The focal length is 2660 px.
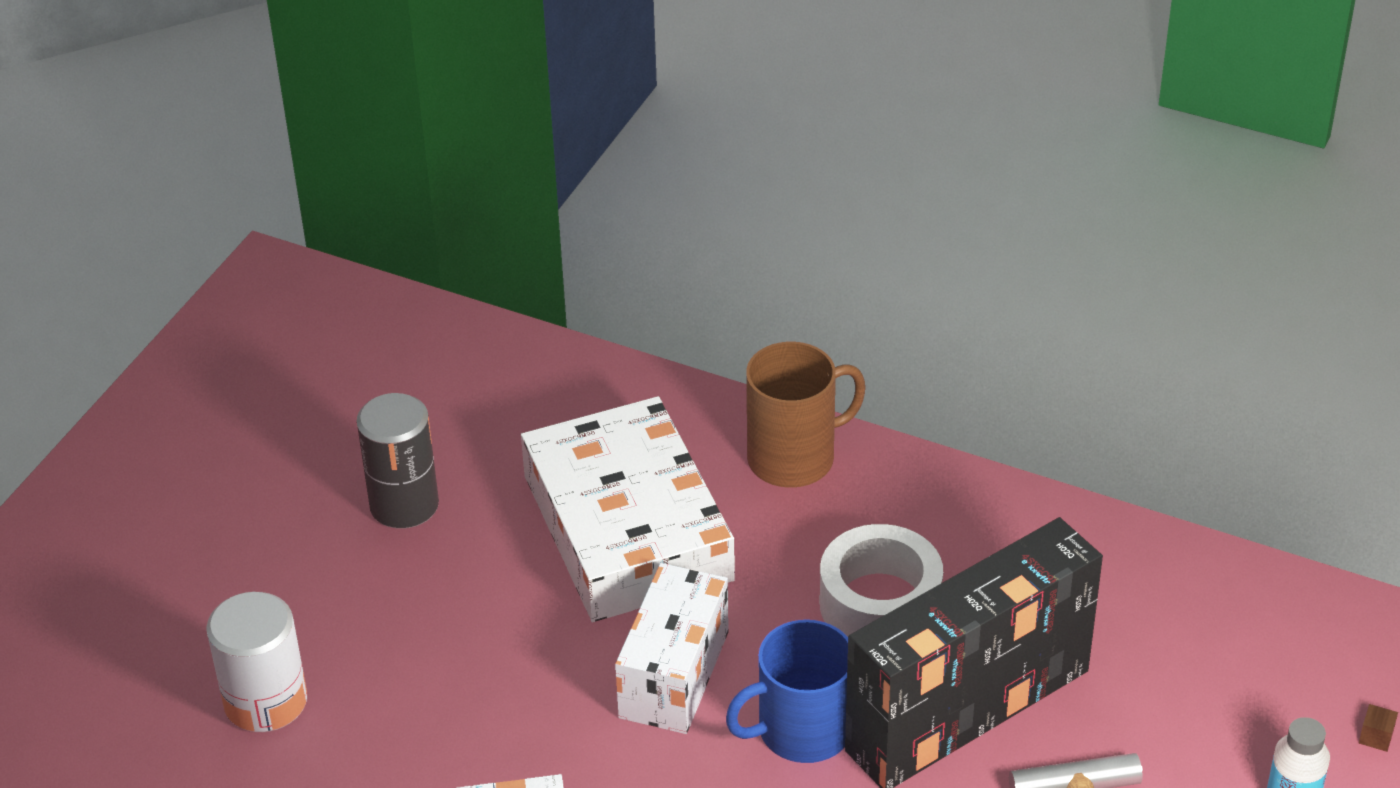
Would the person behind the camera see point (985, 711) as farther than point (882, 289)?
No

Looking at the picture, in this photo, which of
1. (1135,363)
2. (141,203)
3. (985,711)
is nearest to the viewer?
(985,711)

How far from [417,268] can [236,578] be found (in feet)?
3.372

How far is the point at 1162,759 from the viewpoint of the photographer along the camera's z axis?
229.7 cm

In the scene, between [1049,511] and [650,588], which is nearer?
[650,588]

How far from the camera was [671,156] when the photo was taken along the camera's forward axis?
14.038 ft

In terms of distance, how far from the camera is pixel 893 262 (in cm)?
408.0

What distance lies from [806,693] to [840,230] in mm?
1971

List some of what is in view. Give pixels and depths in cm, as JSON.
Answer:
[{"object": "can", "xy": [257, 661], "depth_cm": 226.9}, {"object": "box", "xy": [672, 648], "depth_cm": 230.1}]

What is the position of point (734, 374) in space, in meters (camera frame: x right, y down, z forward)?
(0.051, -0.029, 3.906)

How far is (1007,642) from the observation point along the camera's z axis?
2252 millimetres

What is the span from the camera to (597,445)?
2.505 meters

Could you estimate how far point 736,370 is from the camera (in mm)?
3912

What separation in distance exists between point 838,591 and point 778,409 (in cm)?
19.4

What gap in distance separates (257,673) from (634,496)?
0.393 m

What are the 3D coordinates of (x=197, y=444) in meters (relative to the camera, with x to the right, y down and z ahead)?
(-0.492, 0.049, 2.601)

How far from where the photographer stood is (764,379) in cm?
254.4

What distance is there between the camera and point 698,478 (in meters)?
2.471
